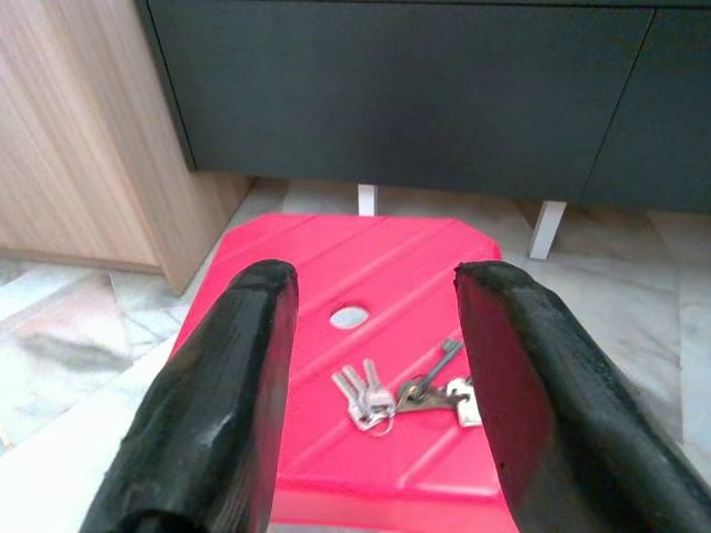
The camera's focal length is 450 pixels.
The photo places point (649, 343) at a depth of 0.839 meters.
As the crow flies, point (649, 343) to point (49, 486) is 1.053 meters.
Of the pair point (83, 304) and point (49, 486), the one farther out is point (83, 304).
